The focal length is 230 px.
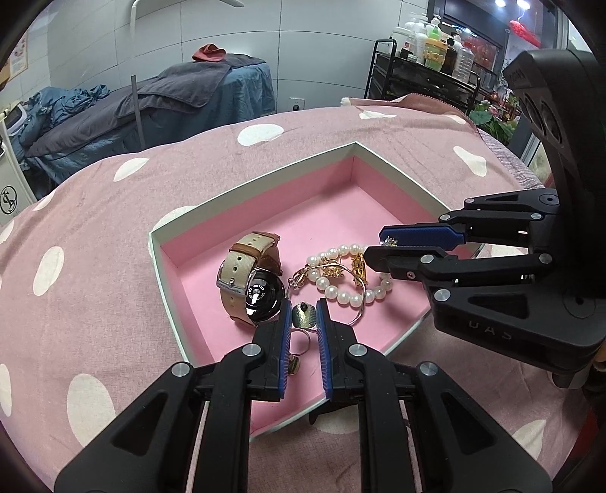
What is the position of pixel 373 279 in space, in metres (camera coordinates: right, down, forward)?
(0.054, 0.026, 0.170)

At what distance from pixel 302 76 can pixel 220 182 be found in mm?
1145

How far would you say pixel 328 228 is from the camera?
203 millimetres

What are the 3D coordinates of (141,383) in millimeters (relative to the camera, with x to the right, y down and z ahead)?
(-111, 95, 110)

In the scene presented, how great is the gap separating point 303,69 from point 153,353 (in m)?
1.33

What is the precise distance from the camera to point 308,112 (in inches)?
14.23

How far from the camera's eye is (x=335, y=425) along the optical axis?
0.11 meters

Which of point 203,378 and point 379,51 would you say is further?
point 379,51

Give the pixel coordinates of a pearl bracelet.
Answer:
(344, 294)

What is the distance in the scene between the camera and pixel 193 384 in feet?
0.20

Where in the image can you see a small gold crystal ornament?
(389, 241)

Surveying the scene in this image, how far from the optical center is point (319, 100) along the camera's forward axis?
1.12 m

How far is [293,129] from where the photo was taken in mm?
310

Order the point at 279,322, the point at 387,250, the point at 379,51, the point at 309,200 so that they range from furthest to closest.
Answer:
the point at 379,51 → the point at 309,200 → the point at 387,250 → the point at 279,322

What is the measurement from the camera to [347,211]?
0.21 metres

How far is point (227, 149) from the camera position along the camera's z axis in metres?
0.28

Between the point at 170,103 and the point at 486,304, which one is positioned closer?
the point at 486,304

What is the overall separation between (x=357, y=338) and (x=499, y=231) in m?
0.12

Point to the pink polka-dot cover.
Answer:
(95, 246)

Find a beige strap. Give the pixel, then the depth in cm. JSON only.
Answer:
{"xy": [240, 264], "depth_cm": 11.7}

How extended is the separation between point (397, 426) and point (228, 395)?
1.90 inches
